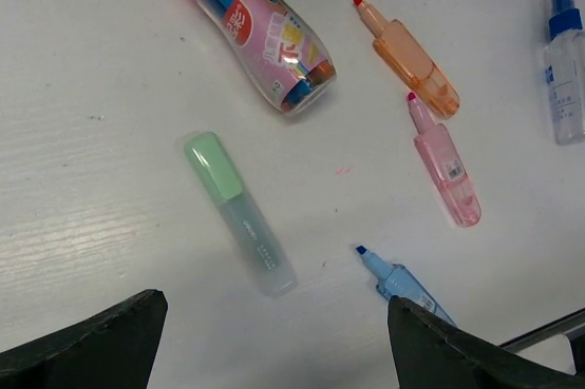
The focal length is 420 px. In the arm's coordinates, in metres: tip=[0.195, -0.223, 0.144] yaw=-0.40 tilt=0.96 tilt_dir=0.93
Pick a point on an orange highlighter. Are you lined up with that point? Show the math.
Orange highlighter: pixel (394, 44)
Going straight down, the gripper lands at: (214, 288)
Offset right in the picture ≈ 0.125 m
Offset up in the picture ≈ 0.180 m
Picture right, in the arm's axes = (cos(yaw), sin(yaw)) = (cos(-0.40), sin(-0.40)) = (0.921, -0.389)
Picture up, in the arm's axes = (-sin(yaw), cos(yaw)) = (0.389, 0.921)
Move = offset right × picture right + offset up × picture up = 0.125 × (0.921, -0.389) + 0.180 × (0.389, 0.921) = (0.185, 0.117) m
Target = tip + move = (0.195, -0.223) + (0.185, 0.117) = (0.380, -0.106) m
Length of the move = √(0.185² + 0.117²) = 0.219 m
Lined up (within 0.02 m)? 0.219 ≥ 0.02, so no
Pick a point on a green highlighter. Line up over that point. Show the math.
Green highlighter: pixel (207, 155)
Going straight down, the gripper lands at: (214, 288)
Offset right in the picture ≈ -0.009 m
Offset up in the picture ≈ 0.084 m
Picture right, in the arm's axes = (cos(yaw), sin(yaw)) = (cos(-0.40), sin(-0.40)) = (0.921, -0.389)
Picture up, in the arm's axes = (-sin(yaw), cos(yaw)) = (0.389, 0.921)
Move = offset right × picture right + offset up × picture up = -0.009 × (0.921, -0.389) + 0.084 × (0.389, 0.921) = (0.024, 0.081) m
Target = tip + move = (0.195, -0.223) + (0.024, 0.081) = (0.219, -0.142) m
Length of the move = √(0.024² + 0.081²) = 0.084 m
Already lined up (within 0.02 m)? 0.084 ≥ 0.02, so no
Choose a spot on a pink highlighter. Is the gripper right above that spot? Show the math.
Pink highlighter: pixel (434, 144)
Going straight down, the gripper lands at: (214, 288)
Offset right in the picture ≈ 0.162 m
Offset up in the picture ≈ 0.110 m
Picture right, in the arm's axes = (cos(yaw), sin(yaw)) = (cos(-0.40), sin(-0.40)) = (0.921, -0.389)
Picture up, in the arm's axes = (-sin(yaw), cos(yaw)) = (0.389, 0.921)
Move = offset right × picture right + offset up × picture up = 0.162 × (0.921, -0.389) + 0.110 × (0.389, 0.921) = (0.192, 0.038) m
Target = tip + move = (0.195, -0.223) + (0.192, 0.038) = (0.387, -0.185) m
Length of the move = √(0.192² + 0.038²) = 0.196 m
Lined up (within 0.02 m)? 0.196 ≥ 0.02, so no
